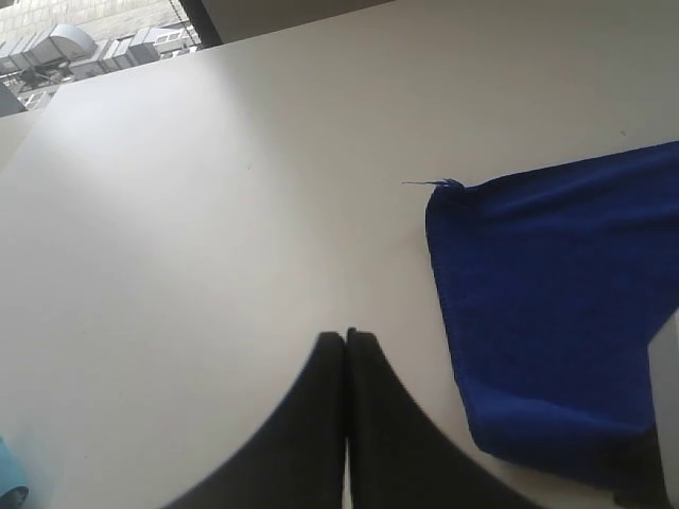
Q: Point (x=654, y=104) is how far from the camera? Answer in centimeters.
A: approx. 46.2 cm
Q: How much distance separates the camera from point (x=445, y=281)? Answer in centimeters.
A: approx. 39.3 cm
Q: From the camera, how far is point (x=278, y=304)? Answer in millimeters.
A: approx. 428 mm
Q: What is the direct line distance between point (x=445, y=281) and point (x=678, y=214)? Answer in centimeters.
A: approx. 16.9 cm
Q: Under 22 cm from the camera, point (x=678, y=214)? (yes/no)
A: no
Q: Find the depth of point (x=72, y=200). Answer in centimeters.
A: approx. 63.4 cm
